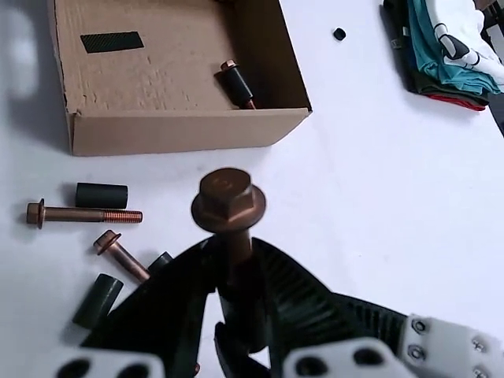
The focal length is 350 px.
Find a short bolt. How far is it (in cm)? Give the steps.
Pixel: (123, 253)
Opposite edges: (102, 235), (133, 276)
Apparent size = √((133 - 102)² + (276 - 235)²) = 51 px
Real size ≈ 3.6 cm
Depth = focal length · real size / apparent size = 350 · 3.6 / 51 = 24.7 cm
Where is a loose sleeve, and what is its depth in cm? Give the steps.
Pixel: (101, 195)
Opposite edges: (100, 208), (102, 184)
Apparent size = √((102 - 100)² + (208 - 184)²) = 24 px
Real size ≈ 1.7 cm
Depth = focal length · real size / apparent size = 350 · 1.7 / 24 = 24.8 cm
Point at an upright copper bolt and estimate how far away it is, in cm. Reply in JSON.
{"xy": [229, 203], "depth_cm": 10.6}
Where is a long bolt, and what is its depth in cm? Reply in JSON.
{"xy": [83, 214], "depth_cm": 24.8}
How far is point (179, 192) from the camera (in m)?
0.298
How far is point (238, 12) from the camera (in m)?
0.391
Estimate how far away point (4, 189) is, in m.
0.241
